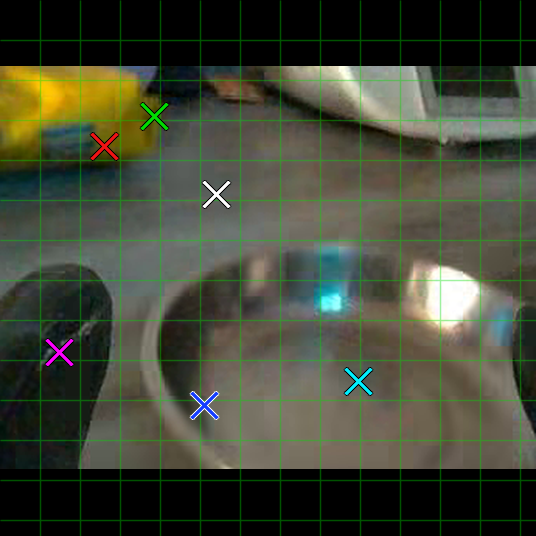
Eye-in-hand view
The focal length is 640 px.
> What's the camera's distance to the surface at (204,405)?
20.5 cm
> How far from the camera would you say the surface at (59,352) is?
7.7 cm
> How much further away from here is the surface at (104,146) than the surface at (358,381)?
14.6 cm
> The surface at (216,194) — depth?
38.4 cm
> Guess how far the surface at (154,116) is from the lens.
39.7 cm
